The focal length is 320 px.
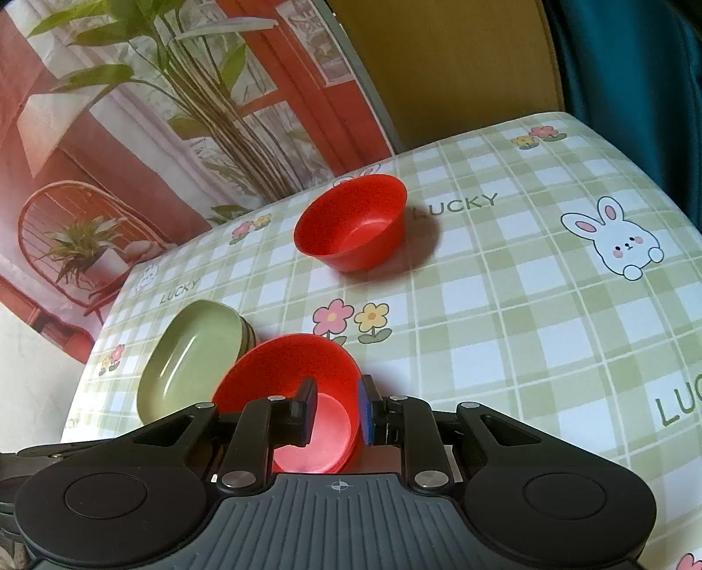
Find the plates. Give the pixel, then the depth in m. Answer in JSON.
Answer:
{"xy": [189, 359], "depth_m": 0.351}

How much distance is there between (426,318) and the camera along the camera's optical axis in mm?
257

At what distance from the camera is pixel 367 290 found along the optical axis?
30.7 cm

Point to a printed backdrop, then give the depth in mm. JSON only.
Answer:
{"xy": [131, 131], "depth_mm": 432}

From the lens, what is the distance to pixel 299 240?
1.062ft

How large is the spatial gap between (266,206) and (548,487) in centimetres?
57.9

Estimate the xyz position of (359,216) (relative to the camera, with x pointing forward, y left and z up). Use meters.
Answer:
(0.358, -0.026, 0.098)

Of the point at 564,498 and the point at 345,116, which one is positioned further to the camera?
the point at 345,116

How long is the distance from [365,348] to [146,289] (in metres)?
0.508

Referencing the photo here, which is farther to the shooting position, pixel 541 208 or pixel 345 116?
pixel 345 116

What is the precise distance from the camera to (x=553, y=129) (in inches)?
12.87

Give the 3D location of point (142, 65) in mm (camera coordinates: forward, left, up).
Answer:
(338, 297, 369)

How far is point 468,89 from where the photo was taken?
40.7 centimetres

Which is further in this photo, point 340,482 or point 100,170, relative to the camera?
point 100,170

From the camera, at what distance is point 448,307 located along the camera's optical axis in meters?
0.253

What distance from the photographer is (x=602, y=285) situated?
7.47 inches

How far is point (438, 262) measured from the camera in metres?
0.286

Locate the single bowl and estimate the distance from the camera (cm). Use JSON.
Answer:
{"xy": [351, 223], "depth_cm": 36.2}

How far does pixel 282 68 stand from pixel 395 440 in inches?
19.20

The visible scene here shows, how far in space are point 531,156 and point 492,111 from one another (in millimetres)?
177
